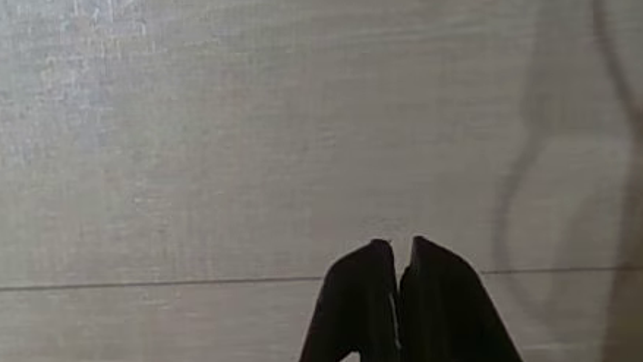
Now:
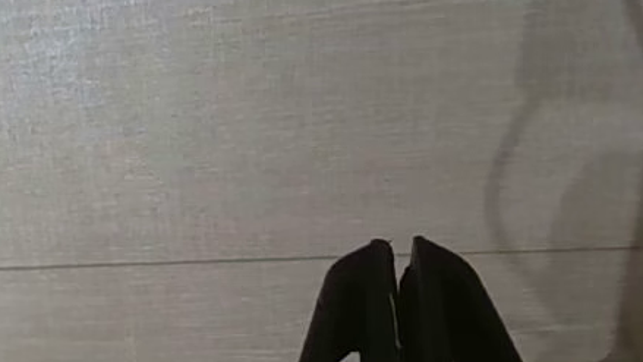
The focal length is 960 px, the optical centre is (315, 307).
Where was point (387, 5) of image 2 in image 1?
[386, 35]
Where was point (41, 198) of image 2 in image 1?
[54, 220]
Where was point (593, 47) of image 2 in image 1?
[583, 75]
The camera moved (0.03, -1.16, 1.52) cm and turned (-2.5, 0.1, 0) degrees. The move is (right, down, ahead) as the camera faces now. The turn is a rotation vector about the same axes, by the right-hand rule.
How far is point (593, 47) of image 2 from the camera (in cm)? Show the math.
In image 1: (583, 75)
Lens distortion: small
Corrected for the turn = (583, 75) rotated by (2.5, -0.1, 0) degrees = (584, 30)
Parallax in y = 30 − 47 = -17 px
Pixels from centre = 30 − 307 = -277 px
Depth = (focal length × move down − pixels from centre × move ahead) ÷ parallax = (960 × (-1.16) − (-277) × 1.52) ÷ (-17) = (-1113.6 − (-421.04)) ÷ (-17) = -692.56 ÷ (-17) = 40.7 cm
